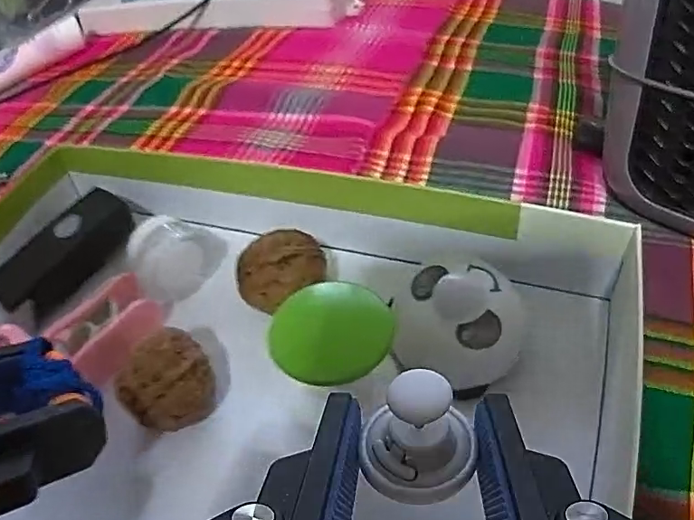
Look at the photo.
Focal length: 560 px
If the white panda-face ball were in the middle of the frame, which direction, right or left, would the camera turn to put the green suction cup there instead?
left
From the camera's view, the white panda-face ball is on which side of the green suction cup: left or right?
right
